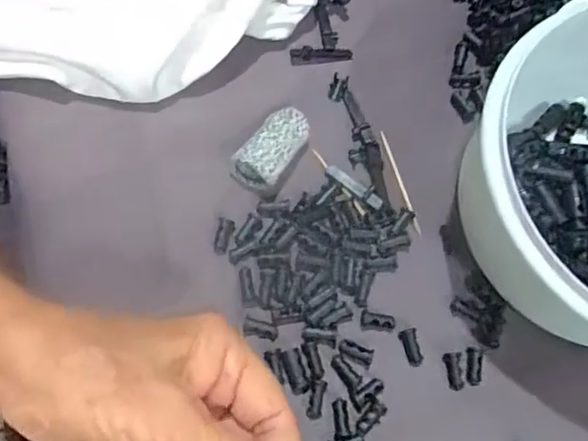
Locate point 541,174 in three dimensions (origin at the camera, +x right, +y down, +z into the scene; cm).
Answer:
(13.0, -2.4, 29.3)

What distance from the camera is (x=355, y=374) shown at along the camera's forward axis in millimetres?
266

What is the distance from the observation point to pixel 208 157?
30.0cm

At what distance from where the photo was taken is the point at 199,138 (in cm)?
30.4

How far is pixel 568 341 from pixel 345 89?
17.5 centimetres

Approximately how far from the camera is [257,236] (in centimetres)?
28.3

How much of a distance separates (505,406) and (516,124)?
0.154 meters

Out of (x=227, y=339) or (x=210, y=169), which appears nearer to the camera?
(x=227, y=339)

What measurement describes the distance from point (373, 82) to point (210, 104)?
0.093 m

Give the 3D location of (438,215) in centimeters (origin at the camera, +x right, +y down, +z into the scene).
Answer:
(7.6, -0.3, 29.3)

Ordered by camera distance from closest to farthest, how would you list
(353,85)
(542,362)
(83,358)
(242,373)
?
(83,358) → (242,373) → (542,362) → (353,85)

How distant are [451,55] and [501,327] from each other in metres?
0.157

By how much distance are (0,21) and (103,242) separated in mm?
131

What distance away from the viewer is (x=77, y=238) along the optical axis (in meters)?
0.276

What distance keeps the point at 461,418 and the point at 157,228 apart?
17.5cm

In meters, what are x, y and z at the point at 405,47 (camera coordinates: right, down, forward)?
(0.065, -0.101, 0.326)

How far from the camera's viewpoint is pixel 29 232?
0.901 ft

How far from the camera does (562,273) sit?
0.693 feet

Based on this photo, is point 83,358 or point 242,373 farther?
point 242,373

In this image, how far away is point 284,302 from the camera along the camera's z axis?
0.275 m

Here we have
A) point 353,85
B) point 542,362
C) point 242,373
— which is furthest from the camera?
point 353,85

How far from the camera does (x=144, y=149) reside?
30.0 cm

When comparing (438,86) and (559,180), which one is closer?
(559,180)
